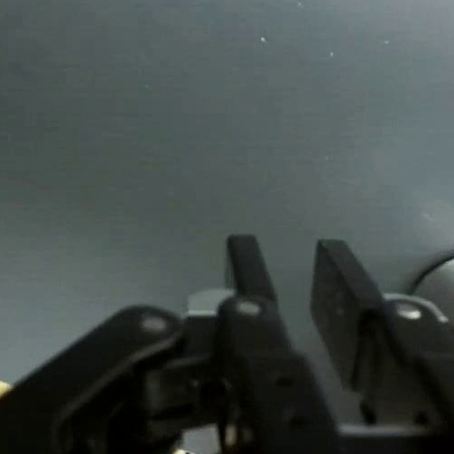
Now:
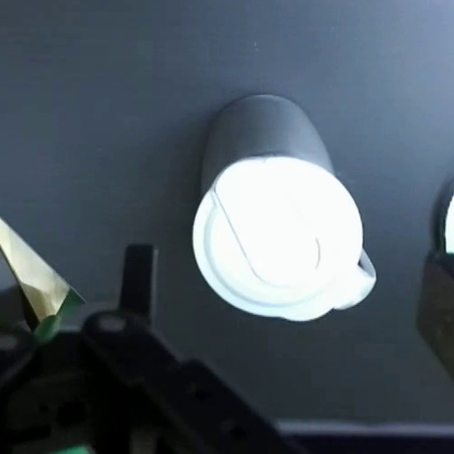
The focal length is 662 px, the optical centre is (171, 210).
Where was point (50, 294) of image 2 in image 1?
hidden
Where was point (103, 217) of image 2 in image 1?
hidden
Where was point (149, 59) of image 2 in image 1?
[306, 266]
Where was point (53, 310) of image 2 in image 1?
hidden
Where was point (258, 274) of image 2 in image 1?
out of view
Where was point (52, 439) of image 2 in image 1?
on the gripper
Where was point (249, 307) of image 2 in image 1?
out of view
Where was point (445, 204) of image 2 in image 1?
out of view
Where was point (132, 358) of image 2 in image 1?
on the gripper
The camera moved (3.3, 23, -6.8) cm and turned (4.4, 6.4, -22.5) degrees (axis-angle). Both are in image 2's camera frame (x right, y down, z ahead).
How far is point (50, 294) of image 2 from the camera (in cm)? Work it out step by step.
Match in image 1: hidden, so can't triangulate
Depth by eye: about 147.8 cm
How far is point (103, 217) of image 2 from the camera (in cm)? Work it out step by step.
Match in image 1: hidden, so can't triangulate
Depth by eye: about 60.6 cm
